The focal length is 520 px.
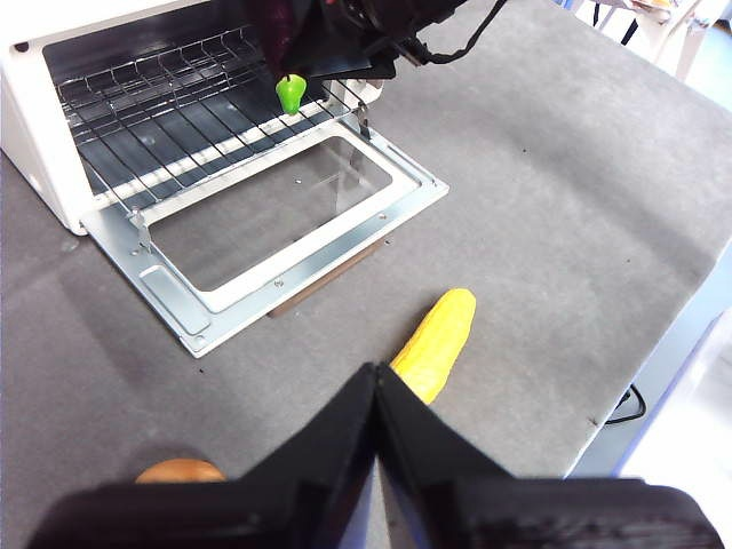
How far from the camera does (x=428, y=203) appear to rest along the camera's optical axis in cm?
50.4

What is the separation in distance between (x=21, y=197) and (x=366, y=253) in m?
0.325

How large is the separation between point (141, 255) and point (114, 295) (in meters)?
0.058

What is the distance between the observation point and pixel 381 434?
0.110 metres

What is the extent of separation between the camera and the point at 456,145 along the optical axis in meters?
0.637

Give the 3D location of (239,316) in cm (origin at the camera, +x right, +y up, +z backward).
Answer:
(-10.2, -3.1, -39.2)

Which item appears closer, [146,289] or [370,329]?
[146,289]

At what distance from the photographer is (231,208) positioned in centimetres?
51.9

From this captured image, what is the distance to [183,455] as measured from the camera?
37.7 cm

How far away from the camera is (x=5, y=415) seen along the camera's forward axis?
14.62 inches

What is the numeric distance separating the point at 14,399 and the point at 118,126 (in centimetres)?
27.4

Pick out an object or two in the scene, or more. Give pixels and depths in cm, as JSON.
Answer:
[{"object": "door", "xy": [273, 217], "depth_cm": 52.3}]

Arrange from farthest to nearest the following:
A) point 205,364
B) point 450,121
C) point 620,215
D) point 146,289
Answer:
1. point 450,121
2. point 620,215
3. point 205,364
4. point 146,289

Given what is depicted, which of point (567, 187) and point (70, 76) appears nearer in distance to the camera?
point (70, 76)

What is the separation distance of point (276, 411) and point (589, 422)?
26.5 cm

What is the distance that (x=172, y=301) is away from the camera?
0.390 meters

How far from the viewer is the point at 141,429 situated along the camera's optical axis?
1.255 feet

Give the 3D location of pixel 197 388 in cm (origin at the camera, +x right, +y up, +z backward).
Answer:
(-13.9, -8.9, -40.8)
